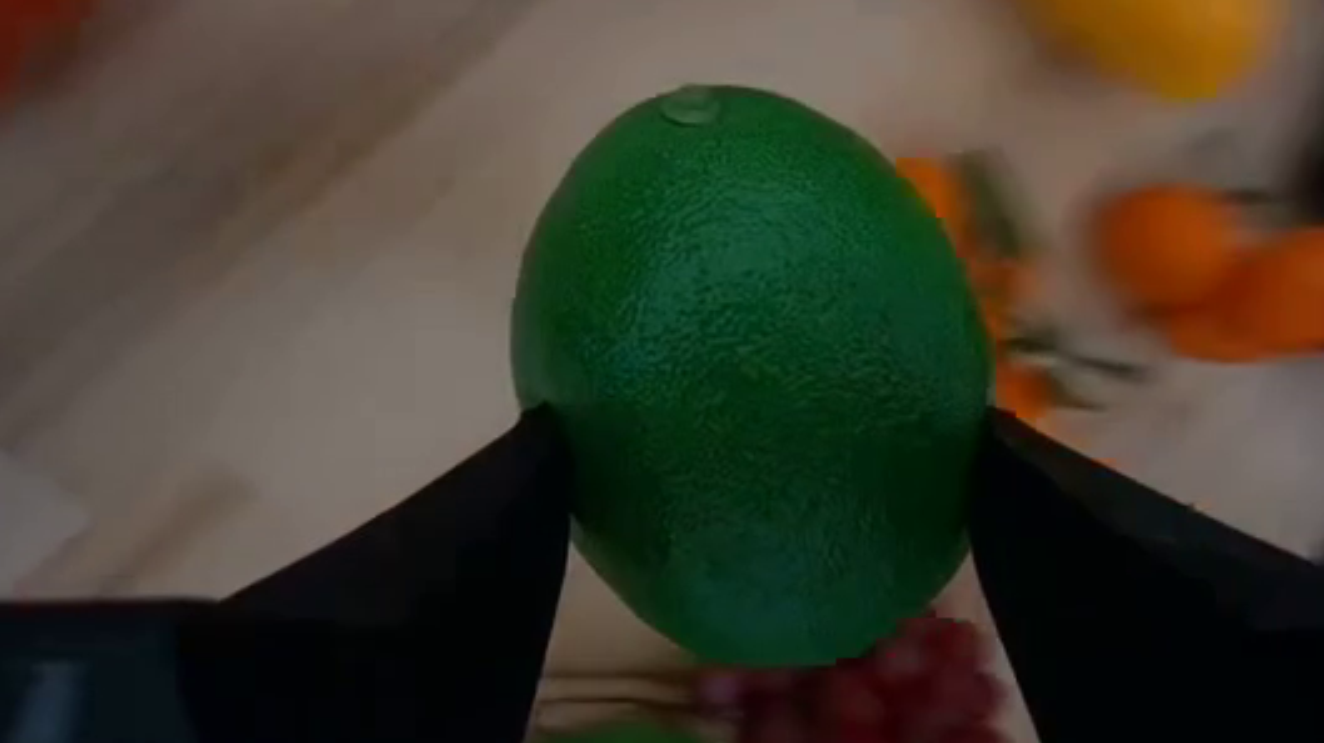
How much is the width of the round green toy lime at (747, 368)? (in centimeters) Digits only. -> 5.3
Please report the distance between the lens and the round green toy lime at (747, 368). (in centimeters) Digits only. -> 9.0
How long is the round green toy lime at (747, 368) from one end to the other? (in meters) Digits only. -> 0.075
